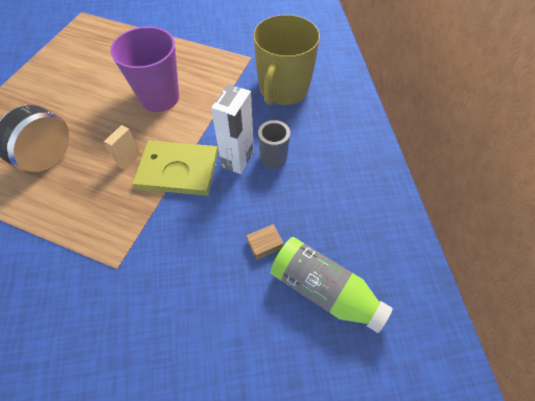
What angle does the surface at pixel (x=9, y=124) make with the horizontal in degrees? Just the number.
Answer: 16
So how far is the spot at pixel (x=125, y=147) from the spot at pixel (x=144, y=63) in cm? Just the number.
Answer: 15.4
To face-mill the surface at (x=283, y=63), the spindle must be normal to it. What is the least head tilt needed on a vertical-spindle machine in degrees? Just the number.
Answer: 89
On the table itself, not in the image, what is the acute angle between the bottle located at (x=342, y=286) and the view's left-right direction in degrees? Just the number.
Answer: 35
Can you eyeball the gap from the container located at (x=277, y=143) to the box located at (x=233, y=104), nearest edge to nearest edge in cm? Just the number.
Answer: 0.9
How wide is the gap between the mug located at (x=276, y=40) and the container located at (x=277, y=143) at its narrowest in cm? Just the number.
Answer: 4.9
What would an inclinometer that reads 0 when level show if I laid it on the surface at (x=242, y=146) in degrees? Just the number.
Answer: 89
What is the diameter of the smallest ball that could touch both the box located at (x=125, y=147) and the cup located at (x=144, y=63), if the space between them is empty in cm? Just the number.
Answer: 6.9
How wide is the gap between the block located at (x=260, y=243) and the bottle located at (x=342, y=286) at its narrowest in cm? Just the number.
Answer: 0.9
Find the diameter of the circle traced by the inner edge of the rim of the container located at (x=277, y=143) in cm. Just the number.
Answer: 3.2
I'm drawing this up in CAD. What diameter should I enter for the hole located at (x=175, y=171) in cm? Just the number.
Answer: 3.6
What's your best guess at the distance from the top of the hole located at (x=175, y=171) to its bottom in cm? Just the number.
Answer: 0.4
